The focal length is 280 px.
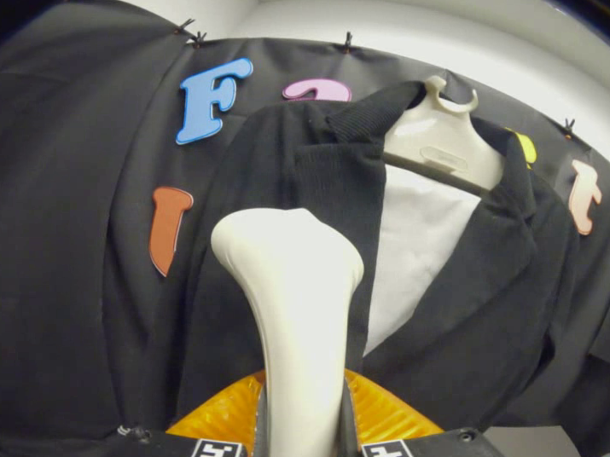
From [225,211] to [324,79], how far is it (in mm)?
671

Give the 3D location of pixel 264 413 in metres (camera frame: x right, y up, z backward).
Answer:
(-0.017, -0.081, -0.085)

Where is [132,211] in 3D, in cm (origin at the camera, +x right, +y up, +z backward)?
(-52.8, 7.9, -74.8)

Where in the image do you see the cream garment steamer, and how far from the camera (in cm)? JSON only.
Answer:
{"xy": [293, 325], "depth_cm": 11.0}

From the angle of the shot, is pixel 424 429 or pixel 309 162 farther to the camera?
pixel 309 162

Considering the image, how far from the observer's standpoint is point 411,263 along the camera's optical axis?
204 millimetres

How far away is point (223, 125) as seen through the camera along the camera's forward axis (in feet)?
2.430

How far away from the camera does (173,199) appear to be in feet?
2.494

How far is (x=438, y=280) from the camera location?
19.0cm

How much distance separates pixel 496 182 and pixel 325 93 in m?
0.610

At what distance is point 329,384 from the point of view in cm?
9.8

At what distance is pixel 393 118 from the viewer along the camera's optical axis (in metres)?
0.239

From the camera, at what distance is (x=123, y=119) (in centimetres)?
69.3

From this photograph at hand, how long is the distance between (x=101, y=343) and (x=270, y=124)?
3.216 ft

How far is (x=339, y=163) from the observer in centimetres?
22.1

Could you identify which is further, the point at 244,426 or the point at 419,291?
the point at 419,291

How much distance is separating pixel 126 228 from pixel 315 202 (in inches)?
30.08

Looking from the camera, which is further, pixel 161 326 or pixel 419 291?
pixel 161 326

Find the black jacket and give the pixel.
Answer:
[482,308]
